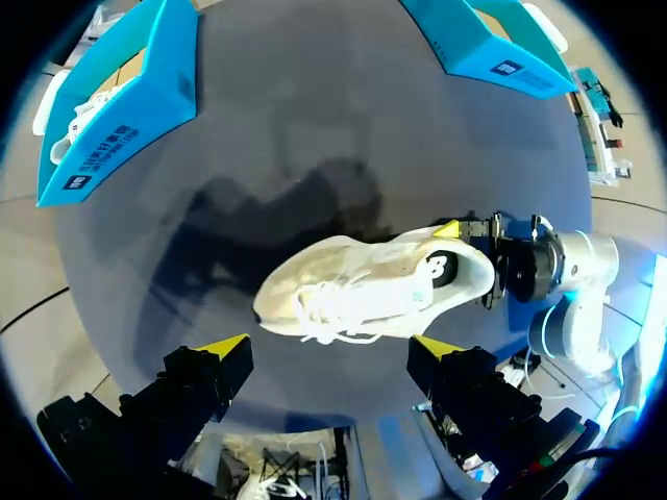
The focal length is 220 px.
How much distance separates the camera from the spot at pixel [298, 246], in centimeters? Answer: The depth is 28.8 cm.
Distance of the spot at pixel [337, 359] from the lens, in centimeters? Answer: It's roughly 33.3 cm from the lens.
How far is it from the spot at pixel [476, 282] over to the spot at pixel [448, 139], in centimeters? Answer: I'd say 21.7 cm.
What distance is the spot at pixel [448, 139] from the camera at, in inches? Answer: Roughly 10.6 in from the viewpoint.
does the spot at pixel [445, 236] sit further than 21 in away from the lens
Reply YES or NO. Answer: NO
